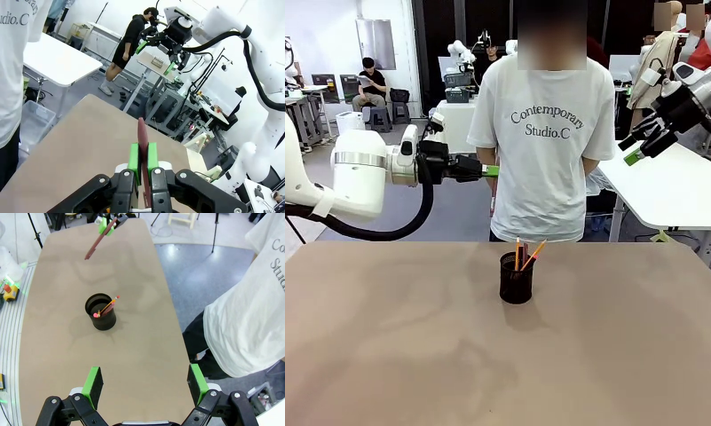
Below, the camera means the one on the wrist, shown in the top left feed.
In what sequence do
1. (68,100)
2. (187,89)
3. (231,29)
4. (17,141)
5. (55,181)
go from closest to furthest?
1. (55,181)
2. (231,29)
3. (17,141)
4. (68,100)
5. (187,89)

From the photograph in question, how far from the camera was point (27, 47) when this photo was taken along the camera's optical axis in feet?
2.581

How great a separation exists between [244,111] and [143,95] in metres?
2.665

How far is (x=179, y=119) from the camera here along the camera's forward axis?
2740 millimetres

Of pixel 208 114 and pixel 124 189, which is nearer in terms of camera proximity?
pixel 124 189

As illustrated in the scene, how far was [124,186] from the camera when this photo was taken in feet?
0.308

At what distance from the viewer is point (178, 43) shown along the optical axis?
420 millimetres

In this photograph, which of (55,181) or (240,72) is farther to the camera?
(240,72)

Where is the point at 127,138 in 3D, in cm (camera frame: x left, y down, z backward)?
(6.6, 11.7, -66.5)

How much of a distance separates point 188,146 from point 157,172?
1.311 meters

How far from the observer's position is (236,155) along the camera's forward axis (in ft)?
8.345

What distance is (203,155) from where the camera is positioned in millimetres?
2839

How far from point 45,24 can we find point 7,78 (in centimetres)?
219.3

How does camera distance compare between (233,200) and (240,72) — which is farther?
(240,72)

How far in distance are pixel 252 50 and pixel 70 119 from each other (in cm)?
71.0

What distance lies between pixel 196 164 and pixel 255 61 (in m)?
0.925

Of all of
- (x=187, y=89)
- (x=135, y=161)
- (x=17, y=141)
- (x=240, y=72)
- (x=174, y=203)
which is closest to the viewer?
(x=135, y=161)

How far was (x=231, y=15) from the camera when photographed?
1.252 ft

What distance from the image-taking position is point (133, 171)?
0.110m

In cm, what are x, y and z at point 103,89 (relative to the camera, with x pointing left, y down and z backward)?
(70.2, -37.5, -276.6)

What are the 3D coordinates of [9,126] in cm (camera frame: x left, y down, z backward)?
(44.8, 5.5, -40.4)

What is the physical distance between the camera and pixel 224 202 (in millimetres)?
72

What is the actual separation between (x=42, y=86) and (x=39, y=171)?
209.6cm
